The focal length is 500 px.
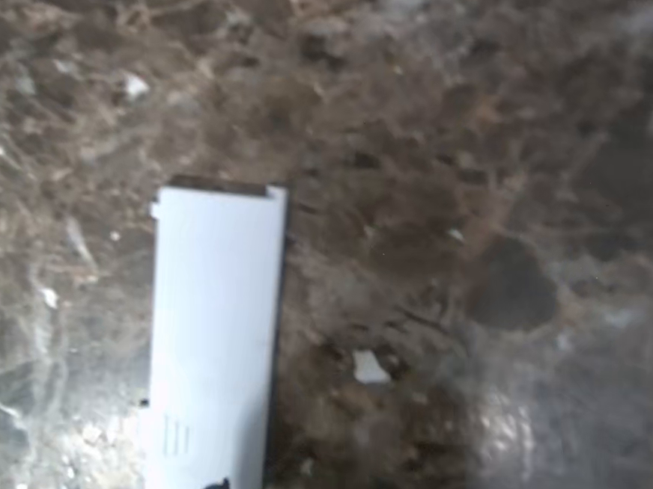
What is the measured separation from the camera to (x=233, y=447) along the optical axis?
10.3 cm

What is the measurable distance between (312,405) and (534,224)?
0.175 ft

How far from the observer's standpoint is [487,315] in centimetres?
9.8

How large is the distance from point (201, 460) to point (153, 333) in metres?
0.027

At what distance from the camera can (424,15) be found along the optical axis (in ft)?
0.291

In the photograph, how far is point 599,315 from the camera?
0.098m

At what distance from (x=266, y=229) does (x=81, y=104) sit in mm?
43

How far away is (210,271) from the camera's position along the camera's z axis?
0.097 meters

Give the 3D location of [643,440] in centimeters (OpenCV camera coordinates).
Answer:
(5.9, 3.4, 10.2)

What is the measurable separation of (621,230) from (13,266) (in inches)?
4.66

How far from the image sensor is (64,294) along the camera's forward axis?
101 millimetres

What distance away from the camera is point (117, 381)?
10.4cm

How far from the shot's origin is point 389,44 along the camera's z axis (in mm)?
90

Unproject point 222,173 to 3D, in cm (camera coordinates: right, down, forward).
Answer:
(-2.0, -1.3, 9.5)

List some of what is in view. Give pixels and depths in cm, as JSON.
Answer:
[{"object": "thin white plastic battery cover", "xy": [212, 318], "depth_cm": 9.9}]
